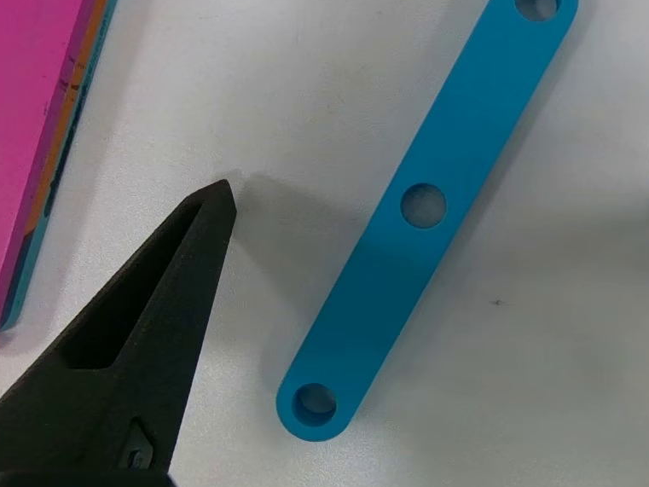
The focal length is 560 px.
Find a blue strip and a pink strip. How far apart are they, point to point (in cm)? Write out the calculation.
Blue strip: pixel (428, 203), depth: about 12.6 cm
Pink strip: pixel (8, 142), depth: about 11.6 cm
Gap in the image plane: about 8.9 cm
Depth gap = 12.6 - 11.6 = 1.0 cm
Straight-line distance = sqrt(gap in the image plane^2 + depth gap^2) = sqrt(8.9^2 + 1.0^2) = 9.0 cm
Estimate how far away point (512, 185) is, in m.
0.131
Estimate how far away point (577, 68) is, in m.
0.130
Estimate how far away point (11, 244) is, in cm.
11.8
